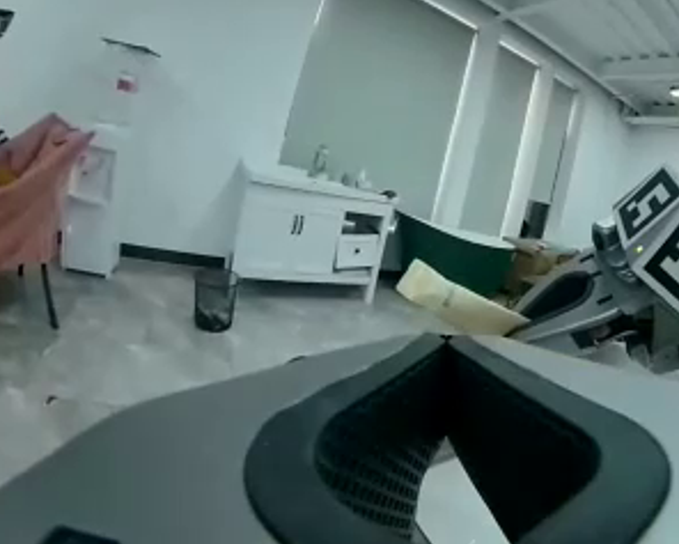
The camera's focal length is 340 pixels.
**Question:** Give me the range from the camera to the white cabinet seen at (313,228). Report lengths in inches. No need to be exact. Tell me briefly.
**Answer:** The depth of the white cabinet seen at (313,228) is 93 inches.

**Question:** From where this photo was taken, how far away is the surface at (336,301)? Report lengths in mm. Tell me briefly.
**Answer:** Along the camera's viewing axis, the surface at (336,301) is 2660 millimetres out.

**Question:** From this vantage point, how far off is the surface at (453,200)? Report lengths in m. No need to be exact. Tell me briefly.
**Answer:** The surface at (453,200) has a depth from the camera of 3.35 metres.

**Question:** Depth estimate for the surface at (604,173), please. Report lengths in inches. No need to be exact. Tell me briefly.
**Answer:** The surface at (604,173) is at a depth of 153 inches.

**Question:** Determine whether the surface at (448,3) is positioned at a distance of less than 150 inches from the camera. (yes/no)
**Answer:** Yes.

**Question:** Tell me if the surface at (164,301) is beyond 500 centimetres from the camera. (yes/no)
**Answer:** No.

